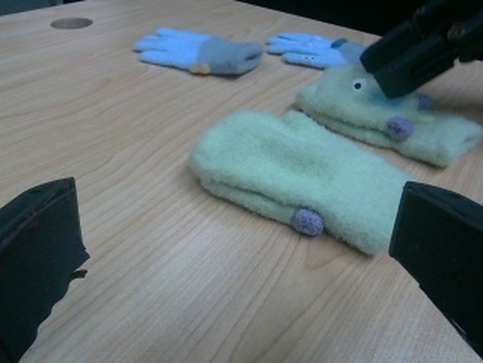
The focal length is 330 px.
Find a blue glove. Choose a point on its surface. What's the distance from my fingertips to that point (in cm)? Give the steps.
Where the fingertips would meet: at (233, 203), depth ≈ 11.4 cm
Blue glove: at (195, 52), depth ≈ 31.1 cm
Ahead = object depth − fingertip depth = 31.1 − 11.4 = 19.7 cm
Right of the fingertips ≈ -1.9 cm
Down from the fingertips ≈ -13.1 cm
Straight-line distance = √(ahead² + right² + down²) = √(19.7² + (-1.9)² + (-13.1)²) = 23.7 cm
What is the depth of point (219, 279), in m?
0.14
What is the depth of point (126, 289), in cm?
13.6
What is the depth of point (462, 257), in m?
0.07
